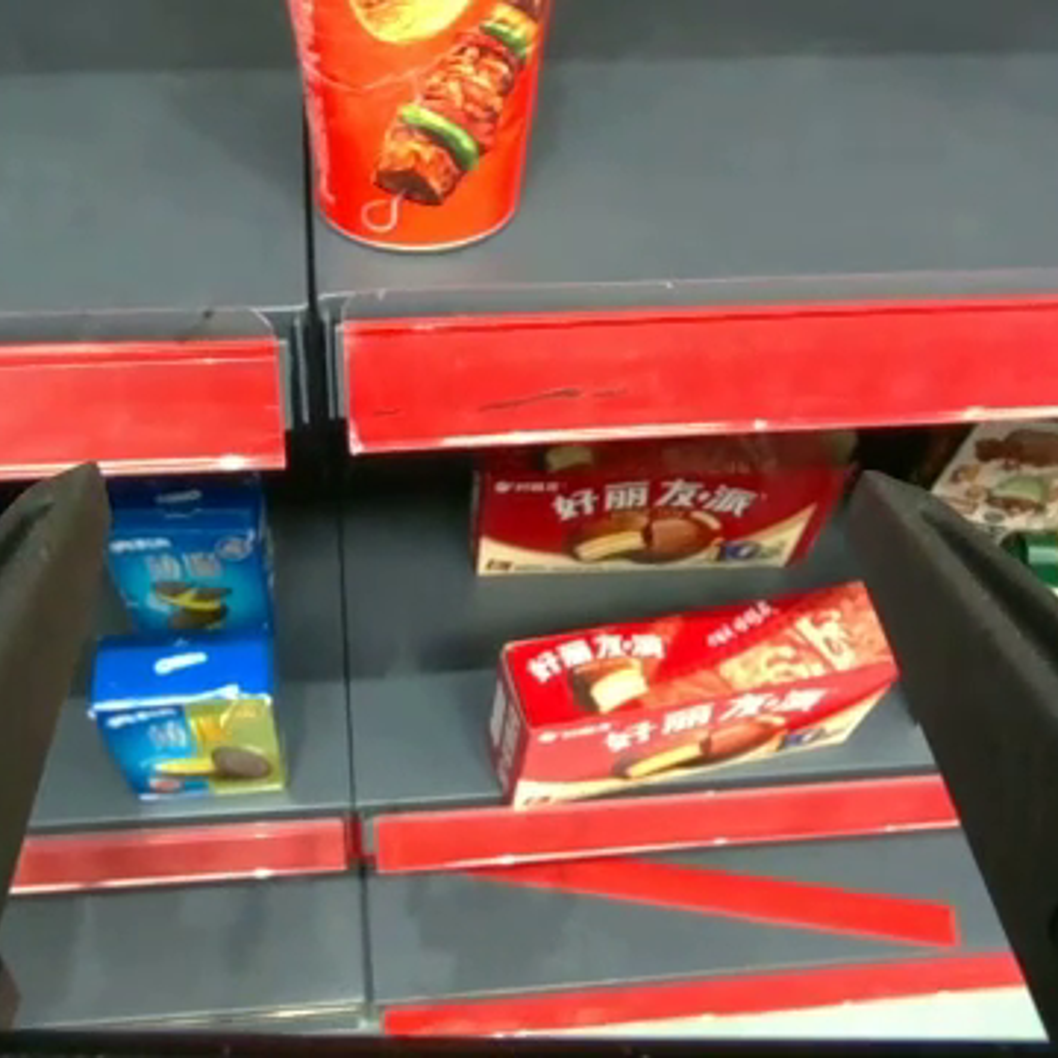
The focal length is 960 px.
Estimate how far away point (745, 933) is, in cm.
90.1
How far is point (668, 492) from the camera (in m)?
0.675
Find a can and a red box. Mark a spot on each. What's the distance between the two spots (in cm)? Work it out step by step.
Can: at (415, 63), depth: about 25.0 cm
Red box: at (677, 695), depth: about 55.6 cm
Difference in the image plane: about 26.5 cm
Depth difference = 55.6 - 25.0 = 30.6 cm
Total distance = sqrt(difference in the image plane^2 + depth difference^2) = sqrt(26.5^2 + 30.6^2) = 40.5 cm
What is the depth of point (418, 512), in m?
0.777
